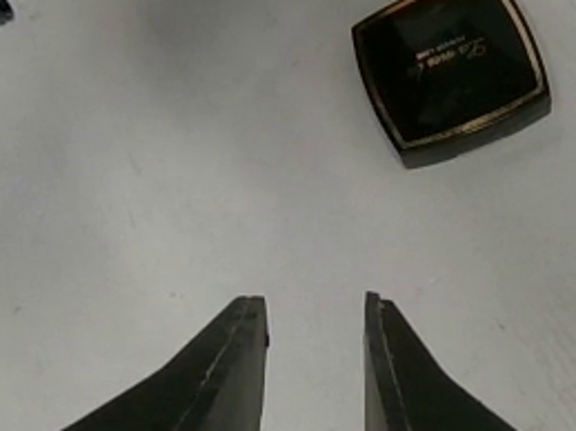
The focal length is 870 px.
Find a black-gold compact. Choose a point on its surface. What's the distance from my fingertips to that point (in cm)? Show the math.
Where the fingertips would meet: at (312, 321), depth ≈ 14.9 cm
Black-gold compact: at (450, 61), depth ≈ 33.6 cm
Forward = object depth - fingertip depth = 33.6 - 14.9 = 18.7 cm
Right of the fingertips ≈ 4.5 cm
Down from the fingertips ≈ -8.0 cm
Straight-line distance = √(forward² + right² + down²) = √(18.7² + 4.5² + (-8.0)²) = 20.8 cm
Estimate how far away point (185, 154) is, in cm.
37.5
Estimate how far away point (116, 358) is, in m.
0.35
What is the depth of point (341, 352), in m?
0.33
